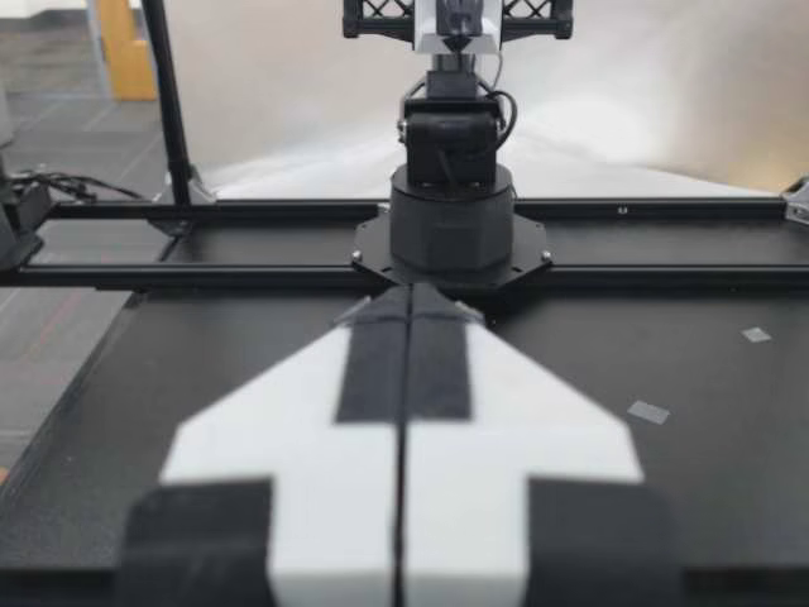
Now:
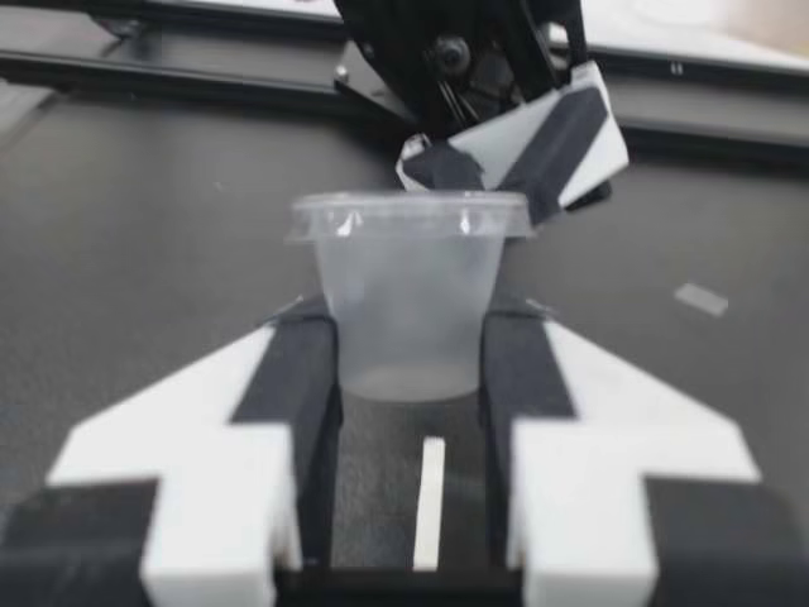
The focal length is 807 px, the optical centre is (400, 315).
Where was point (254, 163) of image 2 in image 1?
[299, 339]
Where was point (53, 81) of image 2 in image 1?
[133, 284]
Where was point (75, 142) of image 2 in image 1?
[160, 337]
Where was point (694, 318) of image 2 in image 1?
[643, 427]
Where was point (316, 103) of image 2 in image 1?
[339, 280]
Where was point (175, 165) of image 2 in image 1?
[239, 347]
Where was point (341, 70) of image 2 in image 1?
[356, 252]
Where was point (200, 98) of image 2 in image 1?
[248, 285]
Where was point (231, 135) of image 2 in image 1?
[278, 316]
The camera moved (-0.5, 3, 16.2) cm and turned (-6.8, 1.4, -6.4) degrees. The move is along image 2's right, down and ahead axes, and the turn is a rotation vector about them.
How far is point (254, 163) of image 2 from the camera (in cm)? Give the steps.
In image 1: (299, 339)
Lens distortion: small
With the camera's turn undone = (299, 339) rotated by (6.8, -1.4, 6.4) degrees = (282, 231)
Parallax in y = 231 - 163 = 68 px
Pixels from centre = 231 - 315 = -84 px
Depth = (focal length * move down - pixels from centre * move ahead) / parallax = (807 * 3 - (-84) * 16.2) / 68 = (2421 - (-1360.8)) / 68 = 3781.8 / 68 = 55.6 cm
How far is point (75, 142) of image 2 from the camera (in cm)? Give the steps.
In image 1: (160, 337)
Lens distortion: small
With the camera's turn undone = (160, 337) rotated by (6.8, -1.4, 6.4) degrees = (141, 213)
Parallax in y = 213 - 142 = 71 px
Pixels from centre = 213 - 315 = -102 px
Depth = (focal length * move down - pixels from centre * move ahead) / parallax = (807 * 3 - (-102) * 16.2) / 71 = (2421 - (-1652.4)) / 71 = 4073.4 / 71 = 57.4 cm
